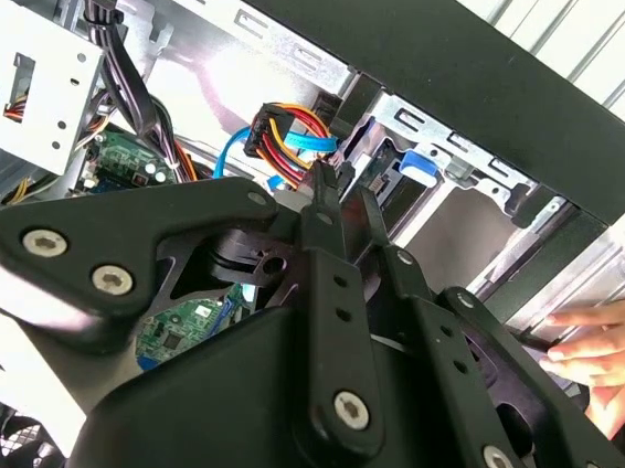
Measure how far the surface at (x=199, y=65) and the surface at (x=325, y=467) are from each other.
About 0.31 m apart.
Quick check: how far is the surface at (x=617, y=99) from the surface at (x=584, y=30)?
I get 0.07 m.
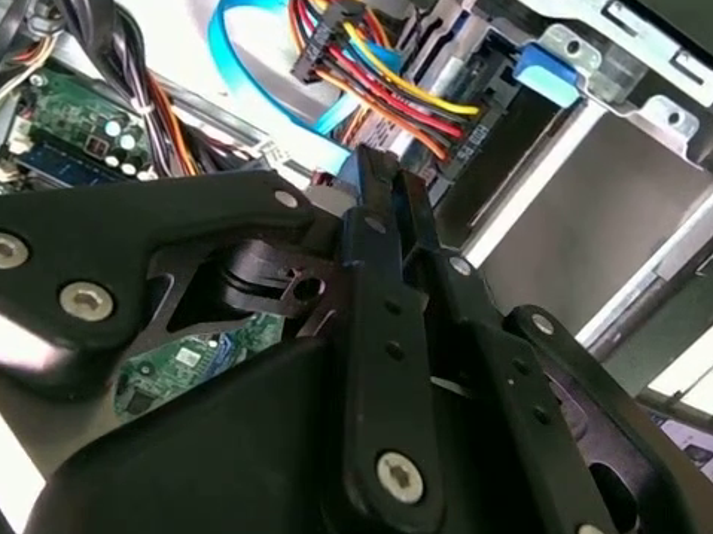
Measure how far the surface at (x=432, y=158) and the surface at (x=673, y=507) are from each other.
About 0.11 m apart.
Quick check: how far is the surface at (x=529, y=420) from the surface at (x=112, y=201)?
I get 0.07 m.
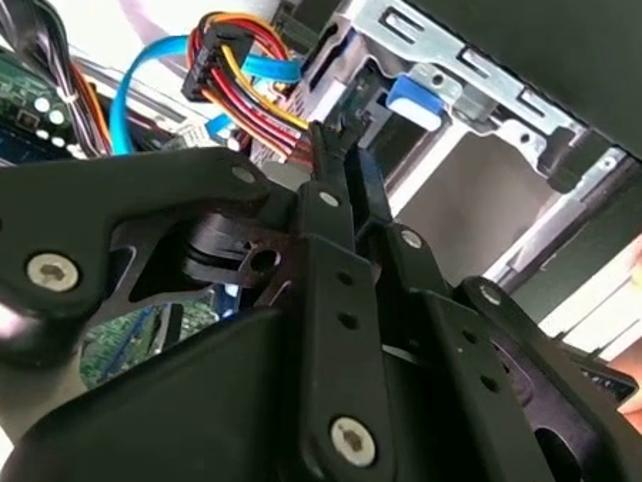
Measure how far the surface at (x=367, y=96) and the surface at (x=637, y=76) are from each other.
About 0.07 m apart.
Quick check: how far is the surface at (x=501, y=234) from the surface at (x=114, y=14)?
I get 0.23 m.
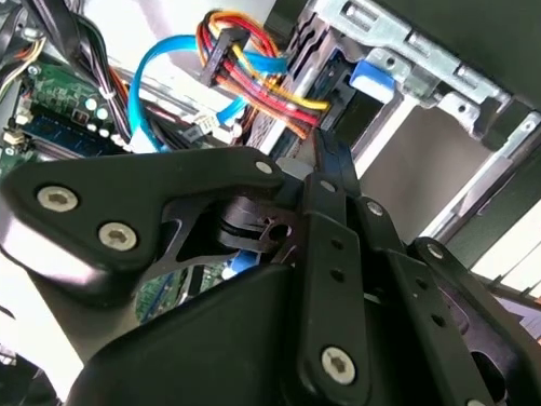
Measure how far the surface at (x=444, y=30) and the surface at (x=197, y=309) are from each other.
About 0.12 m apart.
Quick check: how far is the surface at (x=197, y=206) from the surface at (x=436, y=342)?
I get 0.06 m.
